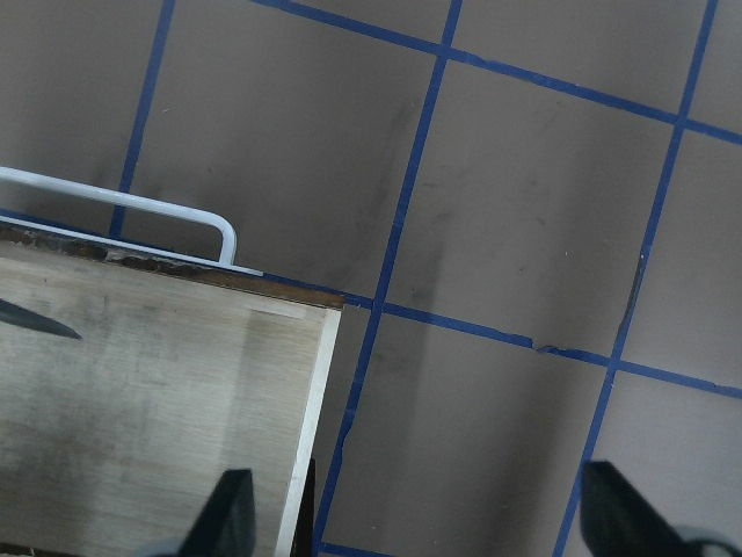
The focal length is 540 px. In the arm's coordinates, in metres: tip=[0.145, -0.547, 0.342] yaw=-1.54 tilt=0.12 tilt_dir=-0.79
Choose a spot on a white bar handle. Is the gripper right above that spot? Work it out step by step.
White bar handle: pixel (37, 180)
Going straight down, the gripper lands at: (358, 335)
Offset right in the image ≈ -0.203 m
Offset up in the image ≈ 0.120 m
Image right, in the arm's axes = (cos(yaw), sin(yaw)) = (cos(-1.54), sin(-1.54)) = (0.031, -1.000)
Image up, in the arm's axes = (-sin(yaw), cos(yaw)) = (1.000, 0.031)
Move = offset right * image right + offset up * image up = -0.203 * (0.031, -1.000) + 0.120 * (1.000, 0.031) = (0.114, 0.207) m
Goal = tip + move = (0.145, -0.547) + (0.114, 0.207) = (0.259, -0.340) m
Length of the move = sqrt(0.114^2 + 0.207^2) = 0.236 m
Lined up (within 0.02 m)? 0.236 >= 0.02, so no
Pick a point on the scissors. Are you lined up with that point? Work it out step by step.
Scissors: pixel (14, 313)
Going straight down, the gripper lands at: (358, 335)
Offset right in the image ≈ -0.238 m
Offset up in the image ≈ 0.035 m
Image right, in the arm's axes = (cos(yaw), sin(yaw)) = (cos(-1.54), sin(-1.54)) = (0.031, -1.000)
Image up, in the arm's axes = (-sin(yaw), cos(yaw)) = (1.000, 0.031)
Move = offset right * image right + offset up * image up = -0.238 * (0.031, -1.000) + 0.035 * (1.000, 0.031) = (0.028, 0.239) m
Goal = tip + move = (0.145, -0.547) + (0.028, 0.239) = (0.173, -0.308) m
Length of the move = sqrt(0.028^2 + 0.239^2) = 0.241 m
Lined up (within 0.02 m)? 0.241 >= 0.02, so no
